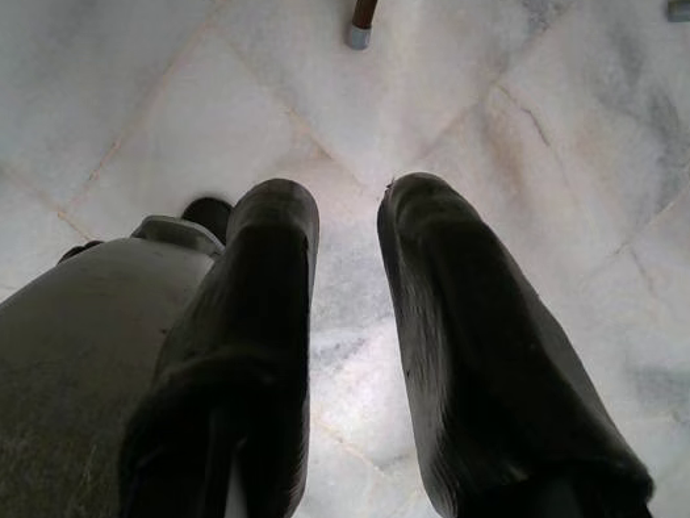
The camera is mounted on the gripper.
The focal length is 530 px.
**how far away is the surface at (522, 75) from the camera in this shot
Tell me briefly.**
The camera is separated from the surface at (522, 75) by 25.6 inches.

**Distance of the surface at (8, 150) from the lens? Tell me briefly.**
The z-distance from the camera to the surface at (8, 150) is 21.9 inches.

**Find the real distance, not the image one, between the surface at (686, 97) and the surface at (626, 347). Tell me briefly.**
The distance separating the surface at (686, 97) and the surface at (626, 347) is roughly 13.6 inches.

